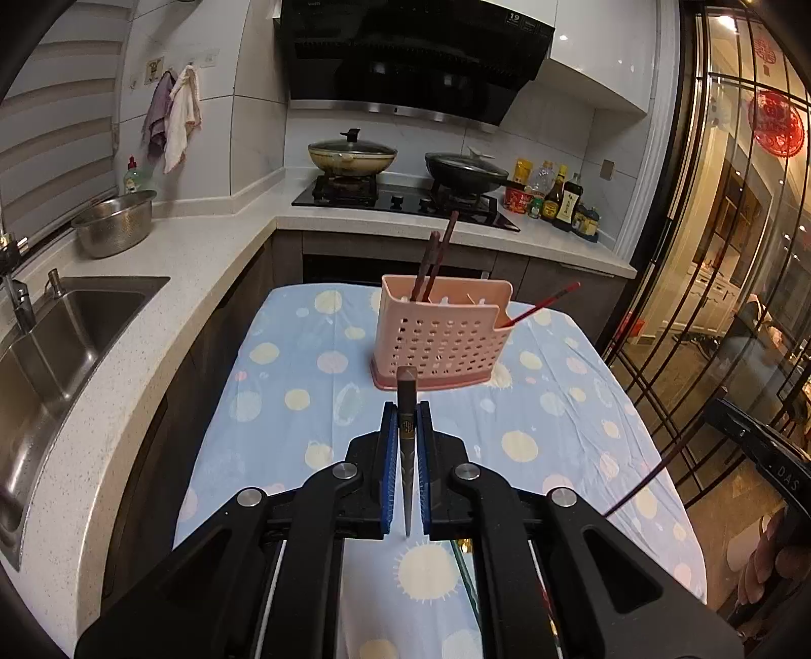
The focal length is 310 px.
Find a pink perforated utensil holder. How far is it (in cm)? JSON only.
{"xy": [439, 335], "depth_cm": 37.9}
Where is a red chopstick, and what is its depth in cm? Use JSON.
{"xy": [545, 304], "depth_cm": 38.8}
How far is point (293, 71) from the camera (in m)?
0.824
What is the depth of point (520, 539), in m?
0.049
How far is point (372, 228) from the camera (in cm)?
83.4
